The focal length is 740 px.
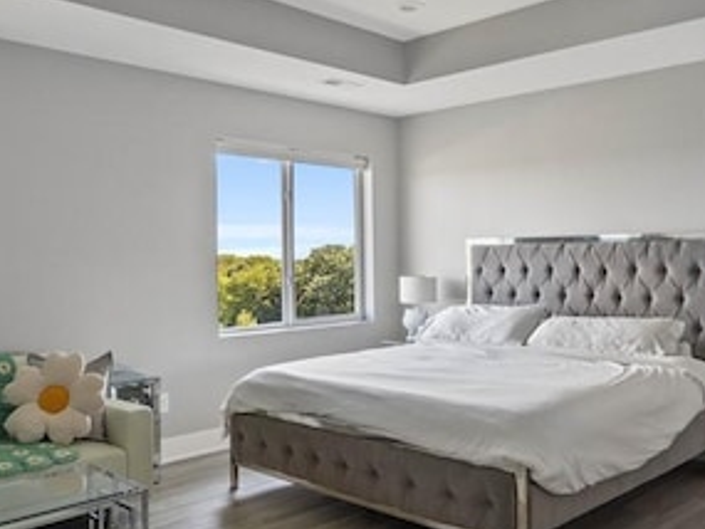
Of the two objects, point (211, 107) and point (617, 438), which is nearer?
point (617, 438)

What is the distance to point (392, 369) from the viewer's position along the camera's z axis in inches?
160

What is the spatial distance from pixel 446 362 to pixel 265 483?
126 centimetres

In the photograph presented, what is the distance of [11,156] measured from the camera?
4.20 meters

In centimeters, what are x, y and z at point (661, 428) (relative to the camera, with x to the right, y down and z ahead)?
(154, 81, 364)

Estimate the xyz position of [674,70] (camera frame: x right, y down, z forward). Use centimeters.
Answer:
(210, -126, 468)

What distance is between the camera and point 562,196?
17.3ft

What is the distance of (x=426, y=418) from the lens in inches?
129

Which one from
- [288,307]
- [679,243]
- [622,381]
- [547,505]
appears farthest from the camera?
[288,307]

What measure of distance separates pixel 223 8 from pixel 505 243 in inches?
106

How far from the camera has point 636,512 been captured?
12.4 ft

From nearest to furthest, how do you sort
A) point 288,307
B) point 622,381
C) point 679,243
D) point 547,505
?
point 547,505 < point 622,381 < point 679,243 < point 288,307

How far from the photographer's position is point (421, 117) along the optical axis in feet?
20.5

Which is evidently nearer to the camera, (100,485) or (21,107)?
(100,485)

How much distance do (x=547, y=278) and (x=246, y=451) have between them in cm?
246

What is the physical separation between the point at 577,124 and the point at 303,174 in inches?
82.7

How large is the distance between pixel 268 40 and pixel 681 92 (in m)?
2.64

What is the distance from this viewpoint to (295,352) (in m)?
5.69

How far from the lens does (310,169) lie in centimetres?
586

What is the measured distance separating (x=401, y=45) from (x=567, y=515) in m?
3.35

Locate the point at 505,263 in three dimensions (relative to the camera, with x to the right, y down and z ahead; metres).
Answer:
(1.17, -0.01, 5.54)

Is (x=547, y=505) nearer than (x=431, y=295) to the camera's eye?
Yes

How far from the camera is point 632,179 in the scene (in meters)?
4.91
